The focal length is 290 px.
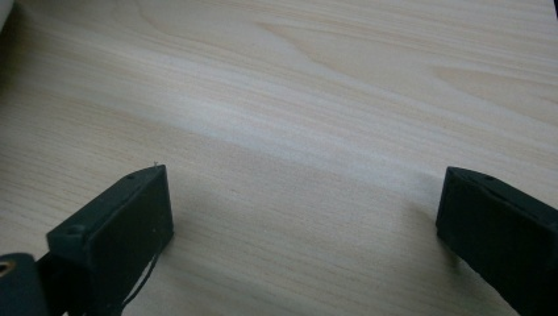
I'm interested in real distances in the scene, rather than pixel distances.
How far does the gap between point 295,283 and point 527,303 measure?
0.06m

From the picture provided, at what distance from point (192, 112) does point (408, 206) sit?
92 mm

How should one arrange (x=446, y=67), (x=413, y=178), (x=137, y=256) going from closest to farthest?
(x=137, y=256) → (x=413, y=178) → (x=446, y=67)

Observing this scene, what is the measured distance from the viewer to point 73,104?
0.12 meters

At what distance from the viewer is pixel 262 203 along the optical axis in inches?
4.00

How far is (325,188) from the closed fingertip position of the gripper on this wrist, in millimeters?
13

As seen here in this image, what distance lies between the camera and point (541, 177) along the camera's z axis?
106mm

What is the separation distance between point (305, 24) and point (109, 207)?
4.98 inches

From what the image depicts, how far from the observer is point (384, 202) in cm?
10.2

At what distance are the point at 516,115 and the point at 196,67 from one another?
140 millimetres

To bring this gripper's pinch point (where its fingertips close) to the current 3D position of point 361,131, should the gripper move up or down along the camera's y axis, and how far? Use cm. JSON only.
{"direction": "up", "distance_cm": 1.7}

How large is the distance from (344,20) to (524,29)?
9.1 centimetres

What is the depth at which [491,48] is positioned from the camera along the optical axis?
0.14 metres

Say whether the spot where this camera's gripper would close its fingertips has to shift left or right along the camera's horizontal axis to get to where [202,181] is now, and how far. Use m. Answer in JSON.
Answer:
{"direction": "left", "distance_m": 0.037}

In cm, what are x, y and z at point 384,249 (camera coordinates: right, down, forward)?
(3.5, 3.0, 9.4)

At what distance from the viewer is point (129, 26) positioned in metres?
0.14

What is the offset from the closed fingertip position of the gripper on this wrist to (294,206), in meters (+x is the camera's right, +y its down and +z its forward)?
(-0.003, 0.011, -0.011)

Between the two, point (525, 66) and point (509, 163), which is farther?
point (525, 66)

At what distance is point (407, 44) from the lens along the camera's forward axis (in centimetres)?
14.0

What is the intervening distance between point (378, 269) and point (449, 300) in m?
0.02

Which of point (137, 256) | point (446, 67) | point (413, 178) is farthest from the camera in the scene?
point (446, 67)

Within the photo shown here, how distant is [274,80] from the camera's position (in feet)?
0.42

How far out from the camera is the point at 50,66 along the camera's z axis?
0.433 ft

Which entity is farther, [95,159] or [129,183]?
[95,159]

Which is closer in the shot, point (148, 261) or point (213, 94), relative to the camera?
point (148, 261)

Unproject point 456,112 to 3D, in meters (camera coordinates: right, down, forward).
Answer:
(0.075, -0.019, 0.120)

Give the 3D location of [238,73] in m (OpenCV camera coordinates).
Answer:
(-0.018, -0.039, 0.130)
